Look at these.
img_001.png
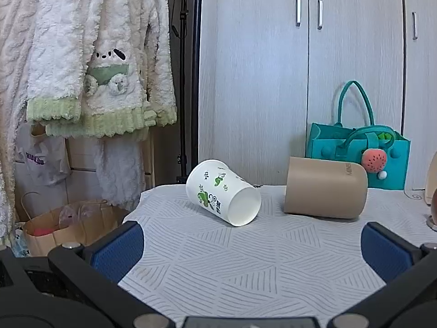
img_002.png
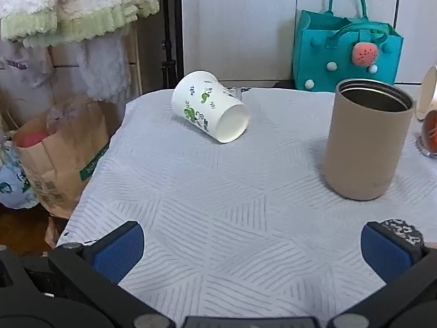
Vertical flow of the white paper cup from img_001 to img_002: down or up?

up

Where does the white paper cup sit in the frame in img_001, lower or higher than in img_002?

lower

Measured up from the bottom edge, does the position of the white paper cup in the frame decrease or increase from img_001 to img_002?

increase

